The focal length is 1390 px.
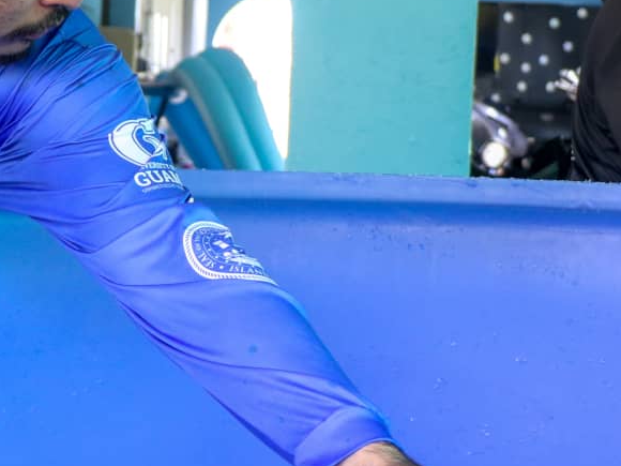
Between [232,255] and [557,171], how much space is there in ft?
6.33

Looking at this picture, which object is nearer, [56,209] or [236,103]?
[56,209]

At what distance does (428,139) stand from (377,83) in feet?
0.72

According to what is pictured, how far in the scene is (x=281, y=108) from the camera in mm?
19308

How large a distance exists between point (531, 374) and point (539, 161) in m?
2.27

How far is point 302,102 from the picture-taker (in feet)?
13.3

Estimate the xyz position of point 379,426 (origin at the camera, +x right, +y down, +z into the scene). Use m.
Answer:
(0.06, 0.16, 1.16)

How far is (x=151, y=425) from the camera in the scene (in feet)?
4.56

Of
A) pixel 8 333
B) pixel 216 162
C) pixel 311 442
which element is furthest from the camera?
pixel 216 162

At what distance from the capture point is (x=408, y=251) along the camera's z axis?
1.41 meters

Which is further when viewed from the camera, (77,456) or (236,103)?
(236,103)

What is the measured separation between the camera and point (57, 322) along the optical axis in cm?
137

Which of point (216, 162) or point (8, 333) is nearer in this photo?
point (8, 333)

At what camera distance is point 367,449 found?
1.14 m

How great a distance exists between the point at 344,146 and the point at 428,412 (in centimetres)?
266

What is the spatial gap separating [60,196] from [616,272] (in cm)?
56

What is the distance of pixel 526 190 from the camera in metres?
1.40

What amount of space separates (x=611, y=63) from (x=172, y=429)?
3.79 ft

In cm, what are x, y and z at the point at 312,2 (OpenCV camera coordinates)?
(0, -67, 401)

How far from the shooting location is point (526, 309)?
1.41m

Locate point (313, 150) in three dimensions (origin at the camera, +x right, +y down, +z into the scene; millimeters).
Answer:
(7, -241, 4057)

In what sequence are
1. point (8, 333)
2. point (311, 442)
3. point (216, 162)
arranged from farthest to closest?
point (216, 162) > point (8, 333) > point (311, 442)

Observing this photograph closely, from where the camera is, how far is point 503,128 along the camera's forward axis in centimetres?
723
